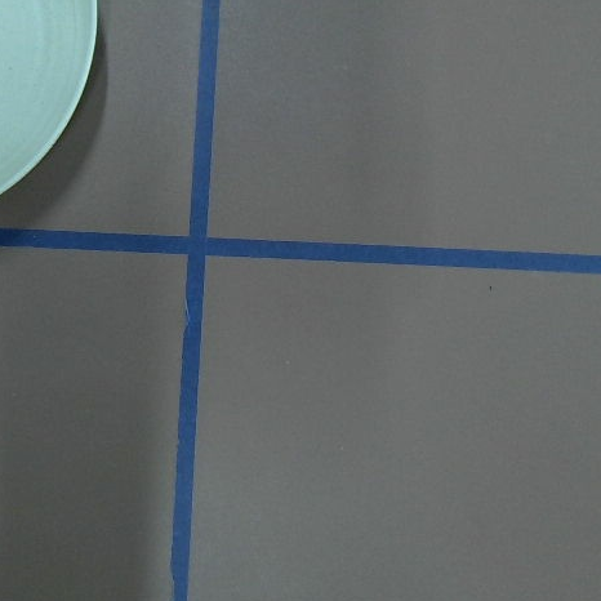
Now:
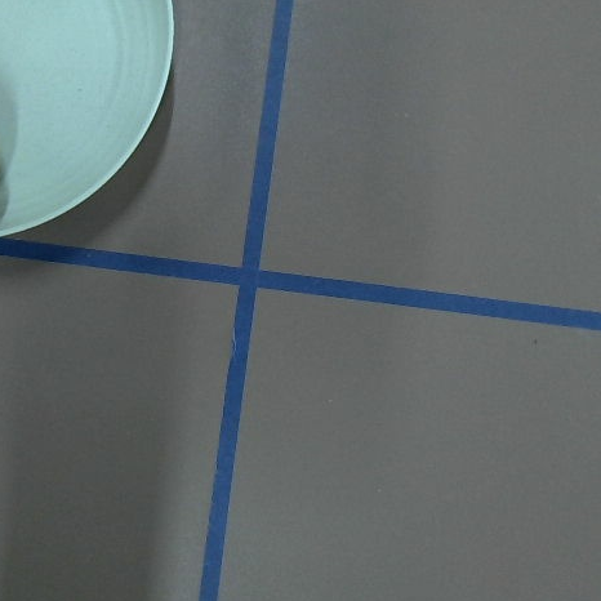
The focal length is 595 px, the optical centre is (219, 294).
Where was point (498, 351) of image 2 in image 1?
[454, 301]
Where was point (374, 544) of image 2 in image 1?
[342, 503]
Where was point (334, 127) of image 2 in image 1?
[273, 85]
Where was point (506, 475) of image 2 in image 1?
[469, 424]
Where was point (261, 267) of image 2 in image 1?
[208, 234]
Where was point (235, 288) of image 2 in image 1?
[184, 257]
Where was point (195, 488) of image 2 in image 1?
[159, 460]
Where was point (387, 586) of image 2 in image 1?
[357, 542]
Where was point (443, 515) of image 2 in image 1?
[408, 469]
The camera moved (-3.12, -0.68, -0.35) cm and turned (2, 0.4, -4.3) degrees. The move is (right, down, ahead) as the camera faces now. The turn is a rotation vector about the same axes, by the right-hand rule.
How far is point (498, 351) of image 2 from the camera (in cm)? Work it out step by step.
Match in image 1: (454, 301)
Lens distortion: small
Corrected for the turn = (454, 301) rotated by (-2, -0.4, 4.3) degrees = (448, 339)
Shift in x = 448 - 498 = -50 px
Pixels from centre = 448 - 219 = 229 px
Depth = (focal length * move right - pixels from centre * move ahead) / shift = (595 * (-3.12) - 229 * (-0.35)) / (-50) = (-1856.4 - (-80.15)) / (-50) = -1776.25 / (-50) = 35.5 cm
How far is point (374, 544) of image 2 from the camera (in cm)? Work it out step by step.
Match in image 1: (342, 503)
Lens distortion: small
Corrected for the turn = (342, 503) rotated by (-2, -0.4, 4.3) degrees = (322, 535)
Shift in x = 322 - 374 = -52 px
Pixels from centre = 322 - 219 = 103 px
Depth = (focal length * move right - pixels from centre * move ahead) / shift = (595 * (-3.12) - 103 * (-0.35)) / (-52) = (-1856.4 - (-36.05)) / (-52) = -1820.35 / (-52) = 35.0 cm
